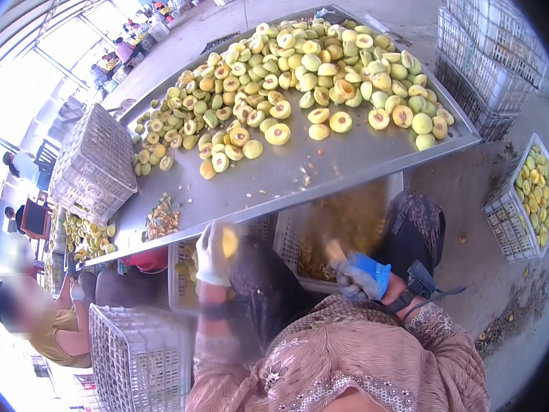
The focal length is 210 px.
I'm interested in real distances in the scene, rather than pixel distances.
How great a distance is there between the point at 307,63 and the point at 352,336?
69.2 centimetres

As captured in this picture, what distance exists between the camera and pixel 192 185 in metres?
0.663

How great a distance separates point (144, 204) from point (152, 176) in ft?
0.421

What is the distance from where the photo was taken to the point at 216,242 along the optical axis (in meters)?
0.365

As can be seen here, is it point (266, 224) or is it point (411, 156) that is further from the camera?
point (266, 224)

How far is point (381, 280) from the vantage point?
317mm

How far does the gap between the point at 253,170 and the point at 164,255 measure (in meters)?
0.665

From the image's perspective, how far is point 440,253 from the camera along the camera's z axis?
1.257 feet

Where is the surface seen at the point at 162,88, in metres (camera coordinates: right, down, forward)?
(-0.719, -0.769, 1.081)

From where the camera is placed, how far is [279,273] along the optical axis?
0.485 metres

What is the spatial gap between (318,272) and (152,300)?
77.0 centimetres

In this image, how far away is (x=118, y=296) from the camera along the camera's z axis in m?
0.692

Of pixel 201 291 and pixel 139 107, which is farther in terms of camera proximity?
pixel 139 107

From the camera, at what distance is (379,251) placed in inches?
15.29

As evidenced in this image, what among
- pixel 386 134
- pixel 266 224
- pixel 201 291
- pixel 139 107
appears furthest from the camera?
pixel 139 107

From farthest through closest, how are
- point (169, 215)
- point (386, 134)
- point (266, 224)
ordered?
point (266, 224)
point (169, 215)
point (386, 134)

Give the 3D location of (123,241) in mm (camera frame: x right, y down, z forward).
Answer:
(-638, 155, 719)

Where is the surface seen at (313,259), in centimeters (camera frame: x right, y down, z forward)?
(15.2, 20.4, 78.2)

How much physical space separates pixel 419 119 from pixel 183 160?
0.778 m

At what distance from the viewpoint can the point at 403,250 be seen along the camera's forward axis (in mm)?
354

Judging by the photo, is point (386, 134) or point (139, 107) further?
point (139, 107)

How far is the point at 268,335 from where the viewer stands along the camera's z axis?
423mm

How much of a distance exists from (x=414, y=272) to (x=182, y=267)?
808 millimetres
